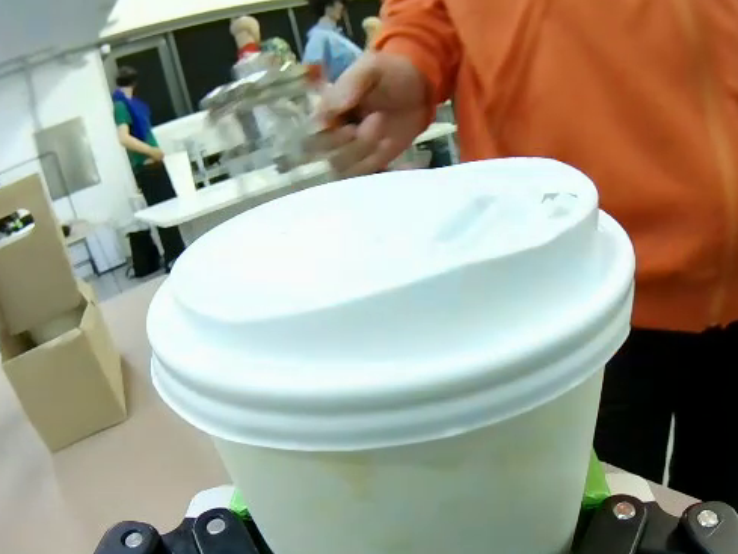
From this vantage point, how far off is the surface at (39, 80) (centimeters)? around 517.1 centimeters
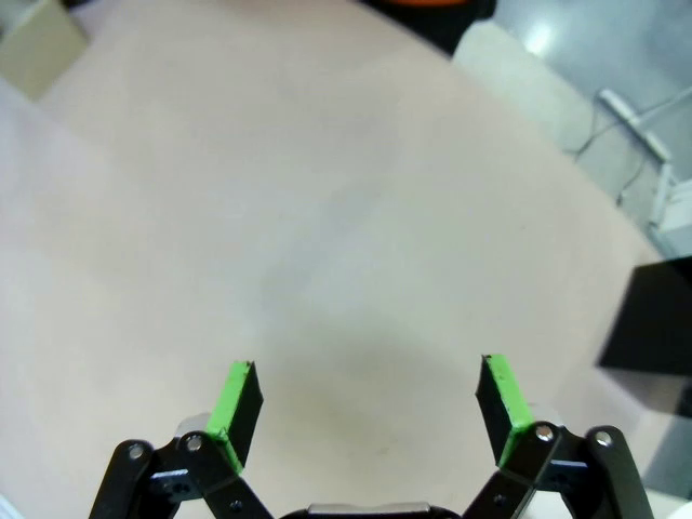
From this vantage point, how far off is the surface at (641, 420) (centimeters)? around 31.4 centimeters
